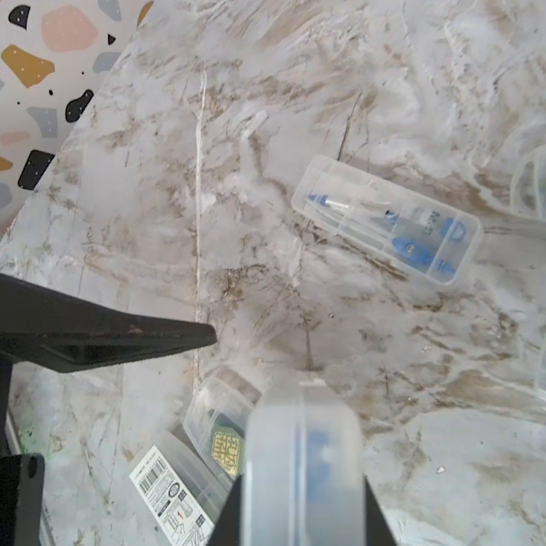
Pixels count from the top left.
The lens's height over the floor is 258 mm.
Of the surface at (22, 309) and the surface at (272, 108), the surface at (272, 108) is lower.
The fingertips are 165 mm off the floor.
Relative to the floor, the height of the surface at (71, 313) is 170 mm.
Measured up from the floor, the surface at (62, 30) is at 34 mm.
